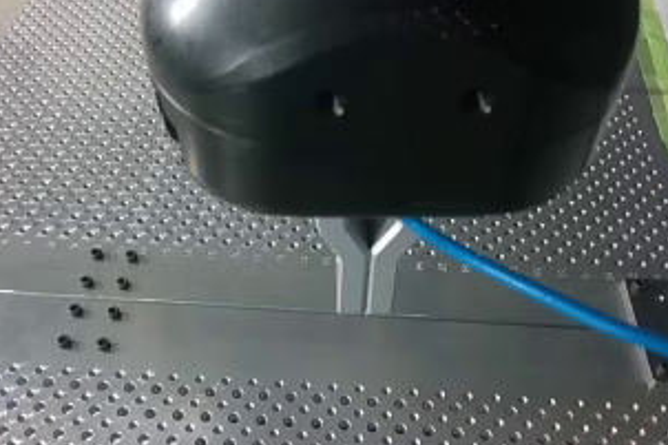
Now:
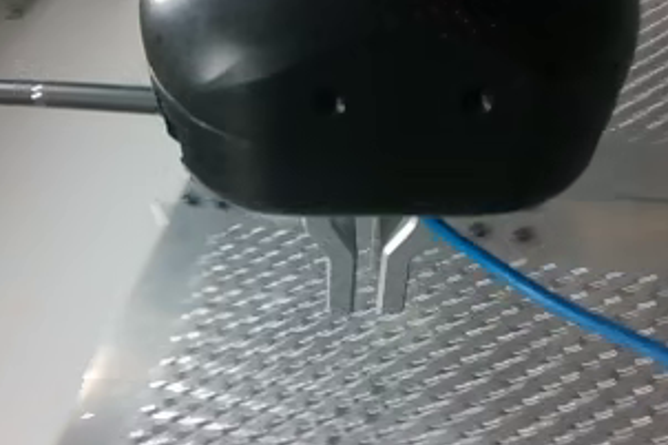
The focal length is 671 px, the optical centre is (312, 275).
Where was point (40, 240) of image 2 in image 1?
out of view
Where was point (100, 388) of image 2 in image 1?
out of view
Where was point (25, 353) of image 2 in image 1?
out of view
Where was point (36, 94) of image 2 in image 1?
out of view
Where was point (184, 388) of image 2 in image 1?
out of view
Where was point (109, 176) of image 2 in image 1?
out of view
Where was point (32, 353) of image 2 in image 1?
out of view
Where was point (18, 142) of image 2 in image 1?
out of view
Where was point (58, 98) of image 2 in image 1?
out of view
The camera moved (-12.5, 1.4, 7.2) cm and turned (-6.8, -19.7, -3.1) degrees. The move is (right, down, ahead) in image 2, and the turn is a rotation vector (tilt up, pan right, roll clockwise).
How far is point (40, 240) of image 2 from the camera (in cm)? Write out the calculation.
Match in image 1: out of view, so can't triangulate
Depth ≈ 157.4 cm
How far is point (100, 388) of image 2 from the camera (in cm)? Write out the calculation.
Match in image 1: out of view, so can't triangulate
Depth ≈ 48.5 cm
